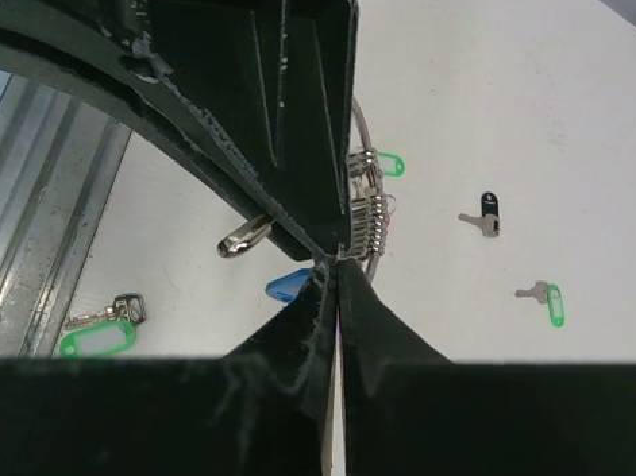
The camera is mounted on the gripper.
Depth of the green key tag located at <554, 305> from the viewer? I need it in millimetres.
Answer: It's roughly 587 millimetres from the lens.
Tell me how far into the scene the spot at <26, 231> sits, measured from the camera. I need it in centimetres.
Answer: Around 37.6 centimetres.
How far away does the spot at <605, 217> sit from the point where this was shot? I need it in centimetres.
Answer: About 66.0 centimetres.
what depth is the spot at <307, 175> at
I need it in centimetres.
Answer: The spot at <307, 175> sits about 15.2 centimetres away.
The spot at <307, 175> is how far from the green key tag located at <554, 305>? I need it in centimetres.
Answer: Approximately 52.2 centimetres.
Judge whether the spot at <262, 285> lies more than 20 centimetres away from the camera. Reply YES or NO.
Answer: YES
